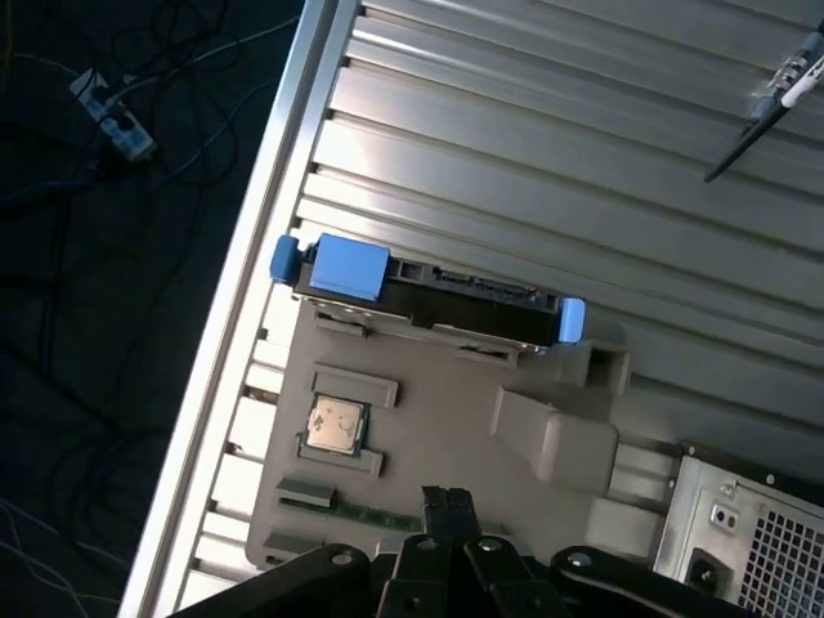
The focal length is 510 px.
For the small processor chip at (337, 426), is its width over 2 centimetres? yes
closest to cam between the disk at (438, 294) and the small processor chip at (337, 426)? the disk
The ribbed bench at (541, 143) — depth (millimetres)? 353 millimetres
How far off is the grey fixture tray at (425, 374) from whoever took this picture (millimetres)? 336 millimetres
